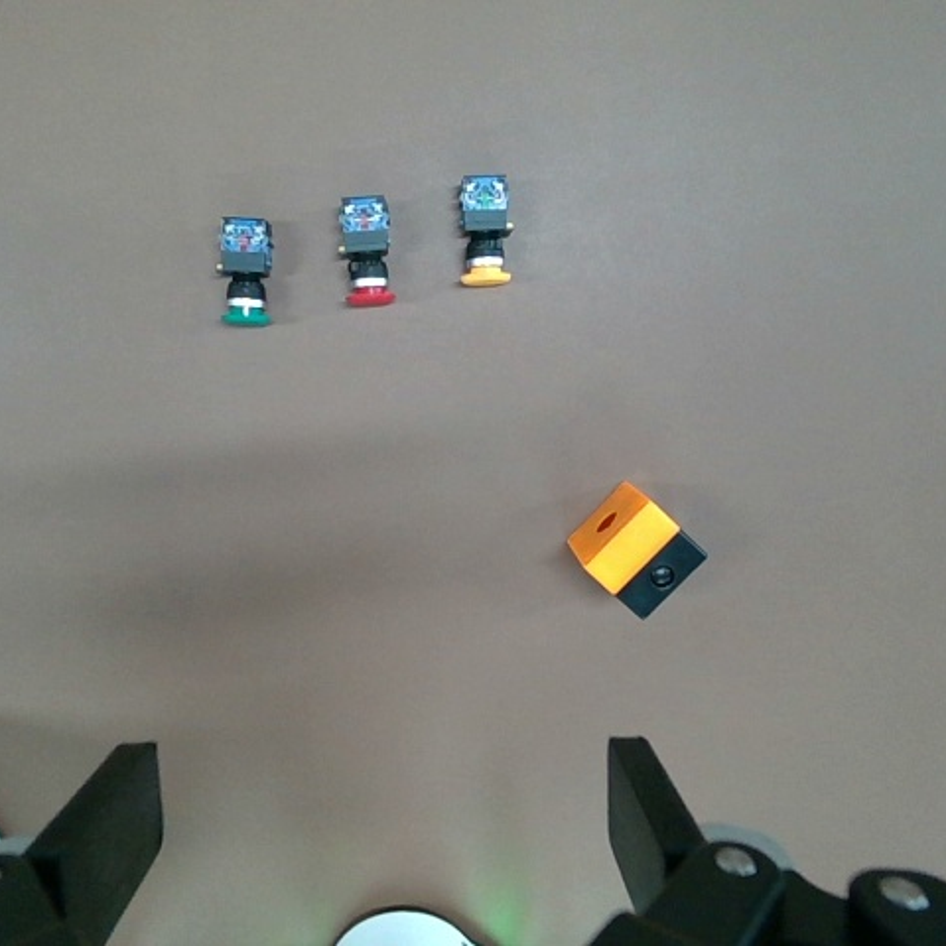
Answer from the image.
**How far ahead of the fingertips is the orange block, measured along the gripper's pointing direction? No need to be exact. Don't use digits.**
forty-one centimetres

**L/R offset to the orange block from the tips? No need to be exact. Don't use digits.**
right: sixteen centimetres

